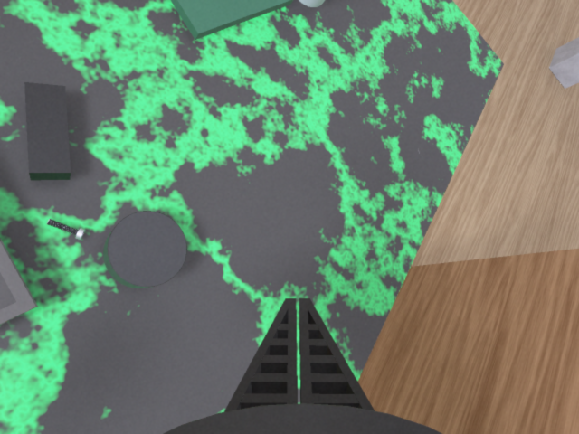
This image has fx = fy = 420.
what's the real distance the cylinder at (145, 250) to the bolt at (66, 228)
a) 1.8in
b) 3.8in
a)
Is the point at (294, 240) set back farther from the camera than the cylinder at (145, 250)?
a) No
b) Yes
b)
Give me the direct distance from the point at (289, 142) to the block at (47, 132).
a) 6.2in
b) 26.4in
c) 12.8in
a)
